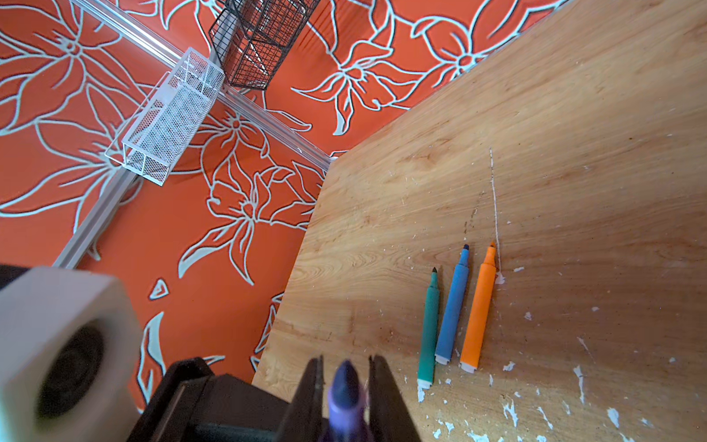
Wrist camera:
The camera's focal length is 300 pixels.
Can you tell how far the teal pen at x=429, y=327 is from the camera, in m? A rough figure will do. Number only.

0.34

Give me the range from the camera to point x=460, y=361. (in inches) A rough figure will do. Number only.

12

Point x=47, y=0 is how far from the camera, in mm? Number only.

605

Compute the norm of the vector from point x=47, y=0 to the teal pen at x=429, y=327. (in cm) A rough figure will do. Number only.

98

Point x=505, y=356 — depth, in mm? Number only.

276

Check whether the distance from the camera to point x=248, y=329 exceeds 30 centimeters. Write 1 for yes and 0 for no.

1

